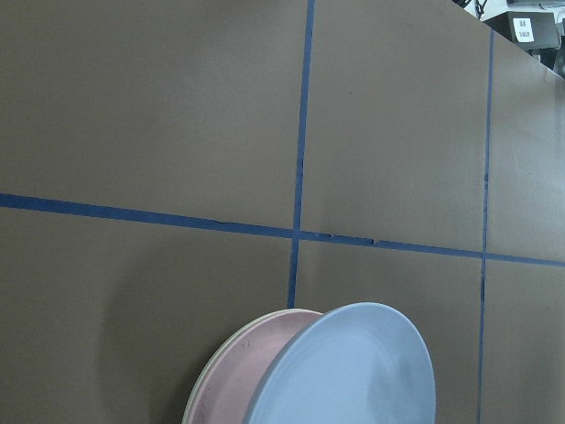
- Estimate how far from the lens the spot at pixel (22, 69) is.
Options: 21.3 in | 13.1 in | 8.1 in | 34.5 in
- 13.1 in
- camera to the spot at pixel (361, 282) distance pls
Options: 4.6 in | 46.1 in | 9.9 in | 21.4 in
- 21.4 in
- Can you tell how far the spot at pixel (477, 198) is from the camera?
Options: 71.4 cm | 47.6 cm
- 71.4 cm
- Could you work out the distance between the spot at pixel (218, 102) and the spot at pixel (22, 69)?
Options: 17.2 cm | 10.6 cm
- 17.2 cm
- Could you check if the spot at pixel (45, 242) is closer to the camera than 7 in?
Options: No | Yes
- No
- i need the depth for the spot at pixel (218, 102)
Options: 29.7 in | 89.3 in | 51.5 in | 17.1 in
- 17.1 in
